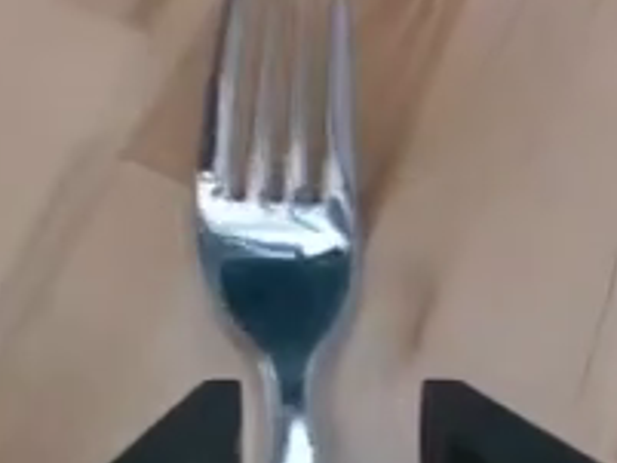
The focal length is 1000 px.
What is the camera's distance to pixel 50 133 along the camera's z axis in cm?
14.5

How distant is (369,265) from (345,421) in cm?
2.4

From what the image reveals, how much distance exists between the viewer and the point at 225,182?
146 millimetres

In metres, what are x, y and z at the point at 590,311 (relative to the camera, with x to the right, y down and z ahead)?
(0.042, 0.012, 0.152)

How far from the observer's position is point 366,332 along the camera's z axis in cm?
14.2

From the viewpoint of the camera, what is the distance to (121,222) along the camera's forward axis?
14.1 cm

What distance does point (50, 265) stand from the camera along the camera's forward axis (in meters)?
0.137

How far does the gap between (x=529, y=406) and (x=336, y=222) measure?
38mm

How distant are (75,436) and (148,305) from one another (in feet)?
0.068

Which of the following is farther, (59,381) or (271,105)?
(271,105)

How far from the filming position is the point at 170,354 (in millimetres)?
135

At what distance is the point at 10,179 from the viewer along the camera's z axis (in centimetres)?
14.1

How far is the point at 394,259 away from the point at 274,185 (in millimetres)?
21

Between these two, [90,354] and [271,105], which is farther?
[271,105]

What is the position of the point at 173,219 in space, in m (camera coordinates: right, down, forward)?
(-0.020, -0.002, 0.143)

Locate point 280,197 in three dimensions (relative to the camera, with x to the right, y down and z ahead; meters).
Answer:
(-0.004, -0.005, 0.146)

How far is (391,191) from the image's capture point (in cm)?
15.3

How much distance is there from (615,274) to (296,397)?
55 millimetres

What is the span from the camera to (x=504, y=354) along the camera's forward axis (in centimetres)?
14.6
